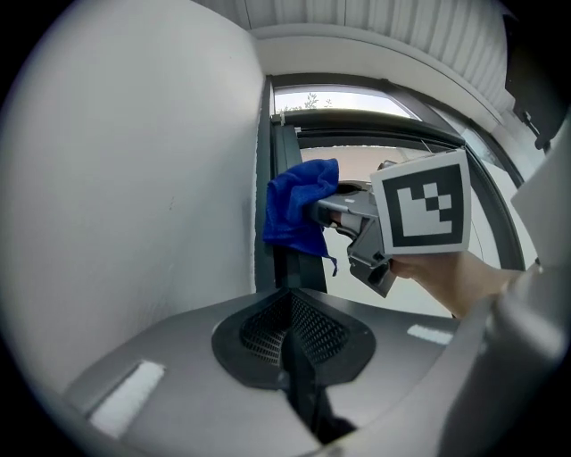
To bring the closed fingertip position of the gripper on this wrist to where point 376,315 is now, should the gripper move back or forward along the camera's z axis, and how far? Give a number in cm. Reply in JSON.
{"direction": "back", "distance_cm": 5.3}

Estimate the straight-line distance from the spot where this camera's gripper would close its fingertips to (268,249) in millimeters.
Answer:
82

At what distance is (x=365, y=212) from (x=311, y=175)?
0.082 meters

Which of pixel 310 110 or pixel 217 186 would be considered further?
pixel 310 110

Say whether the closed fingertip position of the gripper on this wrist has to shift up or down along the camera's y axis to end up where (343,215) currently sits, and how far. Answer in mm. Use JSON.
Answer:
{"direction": "up", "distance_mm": 63}

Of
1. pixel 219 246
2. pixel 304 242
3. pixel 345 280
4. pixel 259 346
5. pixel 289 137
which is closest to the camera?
pixel 259 346

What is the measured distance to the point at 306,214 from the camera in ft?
0.525

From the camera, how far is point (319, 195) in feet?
0.467

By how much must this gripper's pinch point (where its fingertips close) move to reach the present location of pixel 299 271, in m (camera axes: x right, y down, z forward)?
(0.010, 0.010, 0.065)

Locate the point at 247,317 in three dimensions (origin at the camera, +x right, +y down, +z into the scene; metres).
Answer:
(-0.021, 0.051, 0.064)

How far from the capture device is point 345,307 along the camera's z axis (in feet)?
0.228

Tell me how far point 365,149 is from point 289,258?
43.4 cm

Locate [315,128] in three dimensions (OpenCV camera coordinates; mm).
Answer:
(77, -255, 305)

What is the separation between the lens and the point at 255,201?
8.67 inches

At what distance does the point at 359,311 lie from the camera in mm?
63

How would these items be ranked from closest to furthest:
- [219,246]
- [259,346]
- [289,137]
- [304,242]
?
[259,346], [219,246], [304,242], [289,137]

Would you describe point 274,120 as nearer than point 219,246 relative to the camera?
No

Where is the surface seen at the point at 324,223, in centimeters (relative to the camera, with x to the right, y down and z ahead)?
(4.3, -0.2, 14.7)

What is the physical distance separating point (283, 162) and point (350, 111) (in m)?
0.267

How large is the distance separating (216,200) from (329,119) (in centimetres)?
35.4

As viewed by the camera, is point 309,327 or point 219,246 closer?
point 309,327

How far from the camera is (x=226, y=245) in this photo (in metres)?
0.142

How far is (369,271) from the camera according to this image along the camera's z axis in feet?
0.450

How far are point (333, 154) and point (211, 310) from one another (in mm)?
442

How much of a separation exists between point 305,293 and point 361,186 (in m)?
0.135

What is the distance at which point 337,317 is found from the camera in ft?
0.202

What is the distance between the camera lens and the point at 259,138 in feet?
0.964
